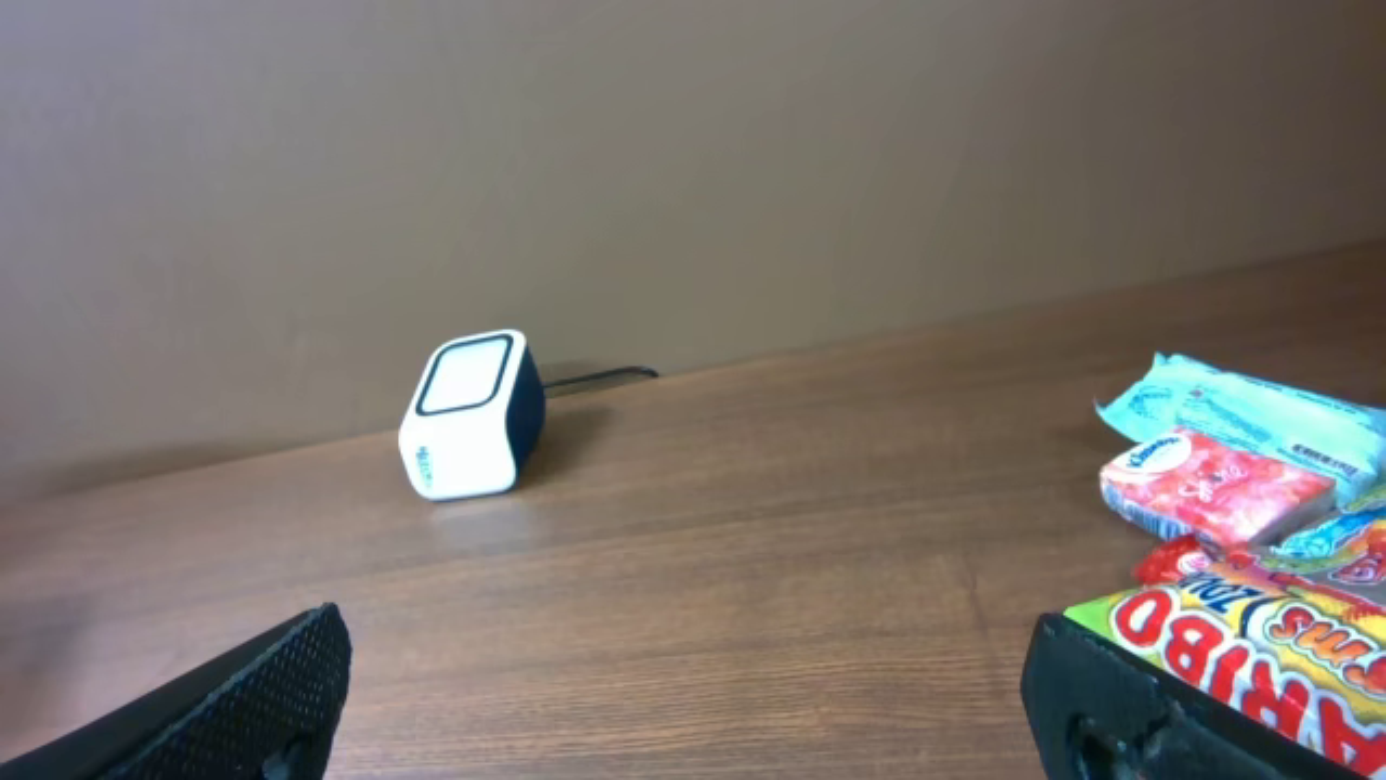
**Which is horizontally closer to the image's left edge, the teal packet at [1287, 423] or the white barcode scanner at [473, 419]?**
The white barcode scanner.

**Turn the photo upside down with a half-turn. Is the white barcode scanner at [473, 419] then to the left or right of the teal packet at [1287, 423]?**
Right.

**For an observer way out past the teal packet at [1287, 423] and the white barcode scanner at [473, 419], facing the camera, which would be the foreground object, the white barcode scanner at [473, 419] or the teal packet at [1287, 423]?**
The white barcode scanner.

